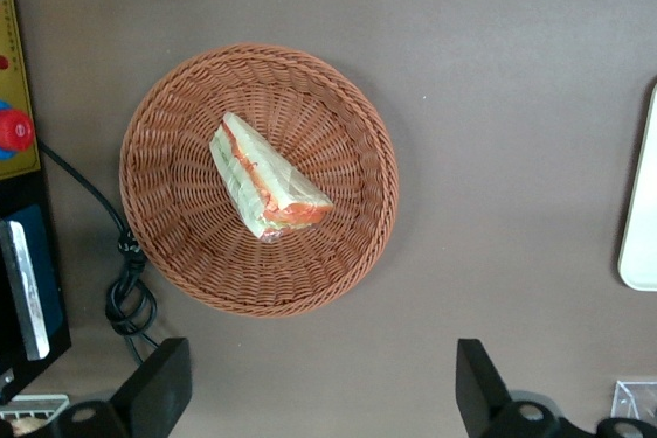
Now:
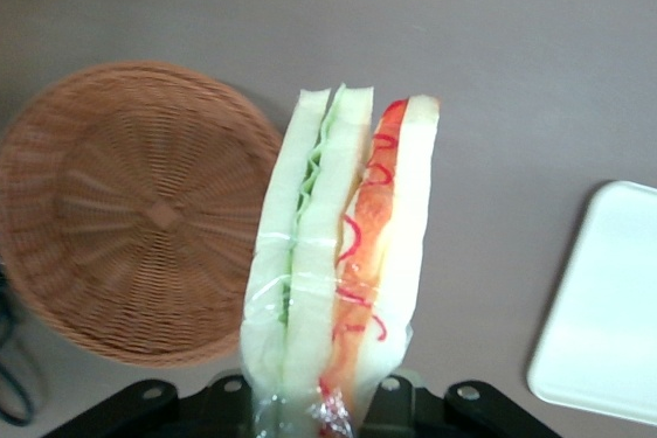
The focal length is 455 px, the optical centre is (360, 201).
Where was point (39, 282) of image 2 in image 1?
[174, 260]
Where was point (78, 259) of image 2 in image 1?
[200, 237]
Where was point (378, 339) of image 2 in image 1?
moved
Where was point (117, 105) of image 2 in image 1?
[209, 93]
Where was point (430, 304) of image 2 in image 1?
[516, 219]
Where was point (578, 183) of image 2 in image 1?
[637, 78]
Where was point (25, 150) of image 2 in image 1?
[143, 146]
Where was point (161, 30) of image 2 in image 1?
[232, 18]
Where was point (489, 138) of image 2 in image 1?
[544, 53]
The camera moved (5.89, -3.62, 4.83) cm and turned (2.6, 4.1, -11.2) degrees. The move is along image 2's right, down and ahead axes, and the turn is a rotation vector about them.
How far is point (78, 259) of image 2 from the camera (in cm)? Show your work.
In image 1: (200, 237)
Lens distortion: small
With the camera's turn undone = (200, 237) rotated by (-2.6, -4.1, 11.2) degrees = (156, 223)
Disparity in x = 156 − 78 = 78 px
Pixels from centre = 156 − 360 = -204 px
Depth = (focal length × move right − pixels from centre × move ahead) ÷ disparity = (455 × 5.89 − (-204) × 4.83) ÷ 78 = (2679.95 − (-985.32)) ÷ 78 = 3665.27 ÷ 78 = 47.0 cm
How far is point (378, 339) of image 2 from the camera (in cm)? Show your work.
In image 1: it moved, so can't triangulate
Depth ≈ 11.5 cm
